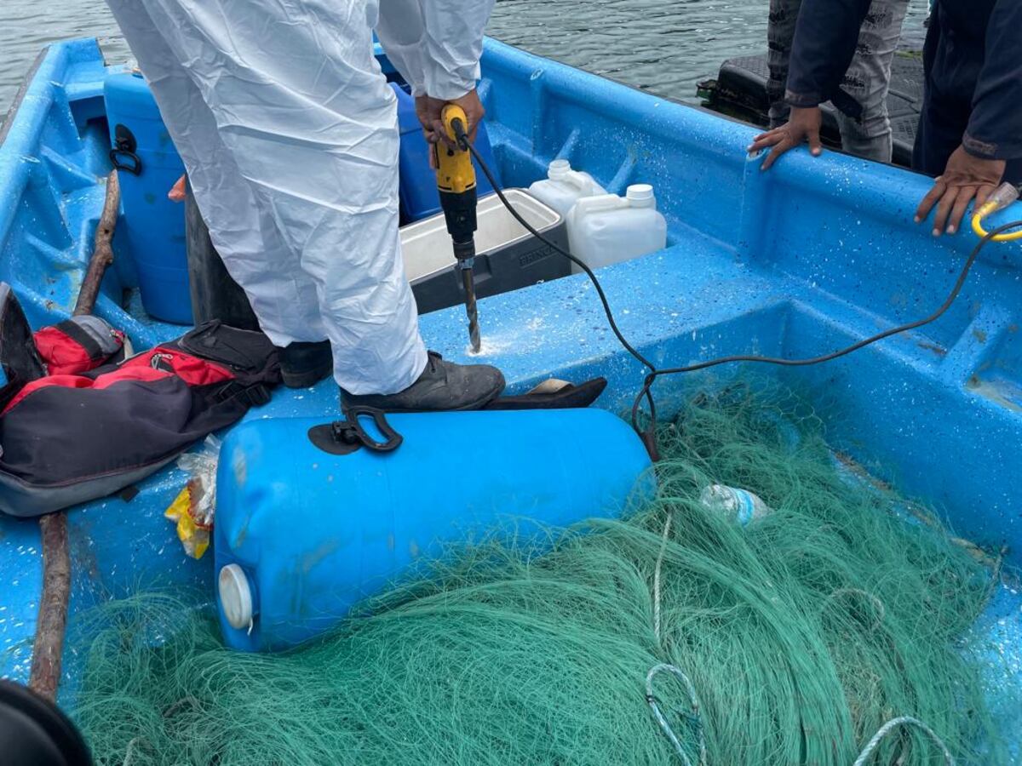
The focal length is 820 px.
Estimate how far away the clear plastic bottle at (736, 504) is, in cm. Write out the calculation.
Edge pixels: (704, 488), (765, 517)
Real span ≈ 15.3 cm
Span in the image = sqrt((765 - 704)^2 + (517 - 488)^2) = 68 px
Distance from the camera = focal length * real span / span in the image = 820 * 15.3 / 68 = 184.5 cm
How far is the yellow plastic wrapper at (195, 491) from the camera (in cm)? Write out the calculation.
Edge pixels: (209, 435), (196, 559)
Real span ≈ 27.9 cm
Span in the image = sqrt((209 - 196)^2 + (559 - 435)^2) = 125 px
Distance from the camera = focal length * real span / span in the image = 820 * 27.9 / 125 = 183.0 cm
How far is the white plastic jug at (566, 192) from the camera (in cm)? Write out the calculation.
Edge pixels: (553, 160), (594, 196)
Real span ≈ 21.5 cm
Span in the image = sqrt((594 - 553)^2 + (196 - 160)^2) = 55 px
Distance from the camera = focal length * real span / span in the image = 820 * 21.5 / 55 = 320.5 cm
